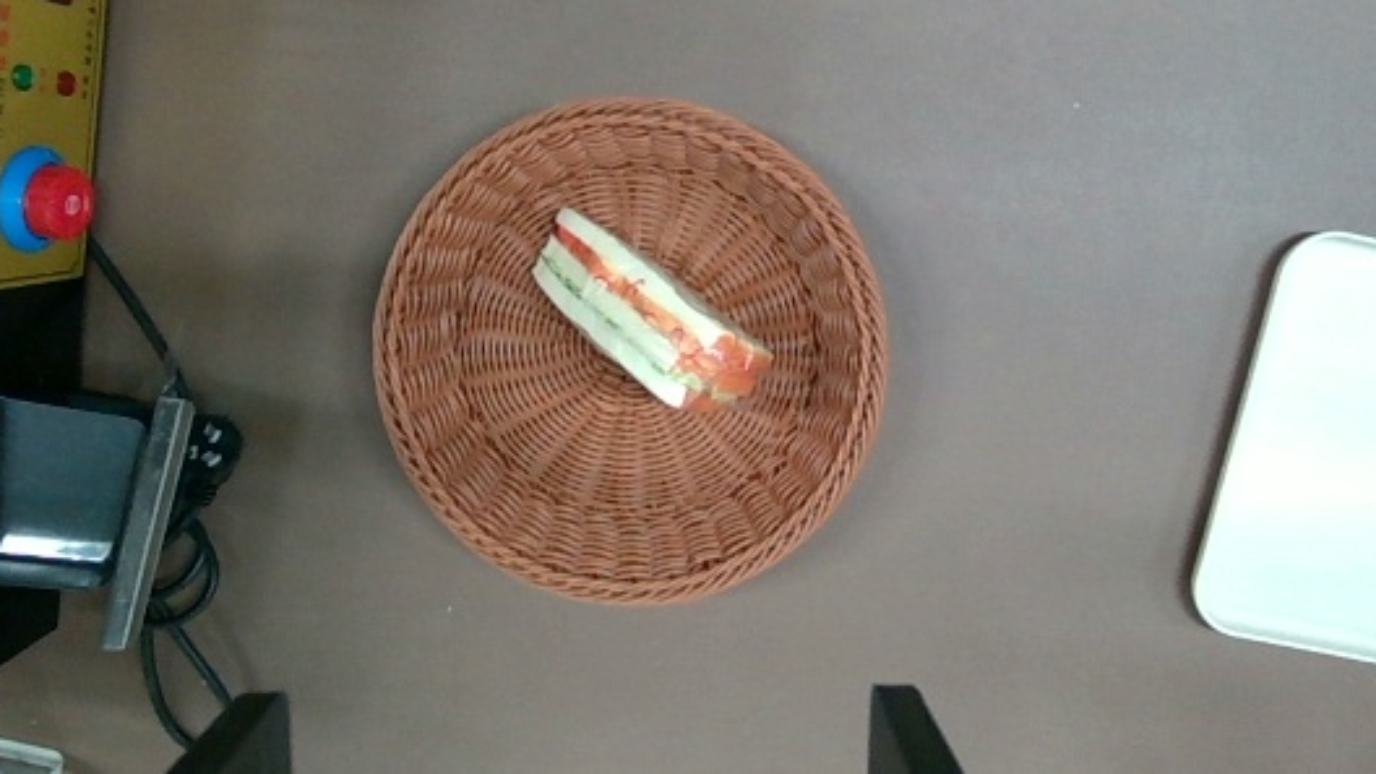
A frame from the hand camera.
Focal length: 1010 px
[request] Say which is nearer to the lens: the basket seen at (611, 496) or the sandwich seen at (647, 314).
[reply] the sandwich
[request] For a 0.13 meters opening, is the sandwich seen at (647, 314) narrow enough? Write 1 for yes and 0 for no.
[reply] 1
[request] Determine the physical width of the basket seen at (611, 496). Measure in meters.
[reply] 0.292 meters
[request] Between the sandwich seen at (647, 314) and the basket seen at (611, 496), what's the distance, in meters?
[reply] 0.160 meters
